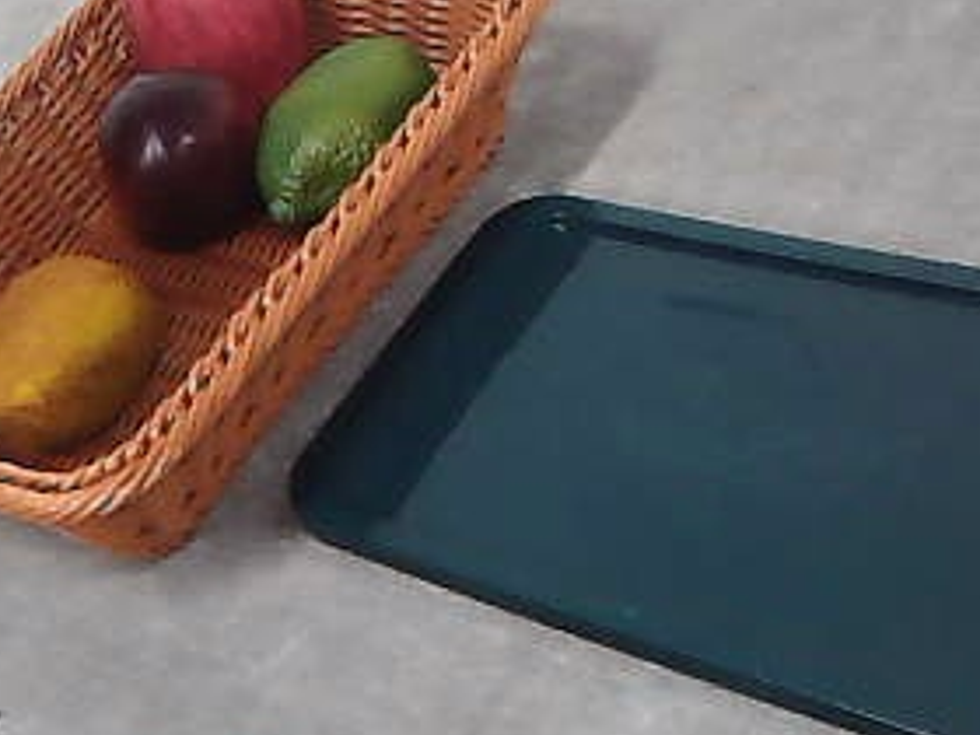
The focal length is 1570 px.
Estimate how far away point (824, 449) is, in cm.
45.3
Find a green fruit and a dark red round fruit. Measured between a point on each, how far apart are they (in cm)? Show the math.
Green fruit: pixel (341, 120), depth ≈ 53.5 cm
Dark red round fruit: pixel (176, 148), depth ≈ 55.2 cm
Difference in the image plane ≈ 5.7 cm
Depth difference = 55.2 − 53.5 = 1.7 cm
Straight-line distance = √(difference in the image plane² + depth difference²) = √(5.7² + 1.7²) = 5.9 cm
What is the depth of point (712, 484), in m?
0.457
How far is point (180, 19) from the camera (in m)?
0.586
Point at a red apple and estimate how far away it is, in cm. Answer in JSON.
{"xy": [211, 5], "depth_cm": 58.2}
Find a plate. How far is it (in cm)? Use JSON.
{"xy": [845, 484], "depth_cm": 44.4}
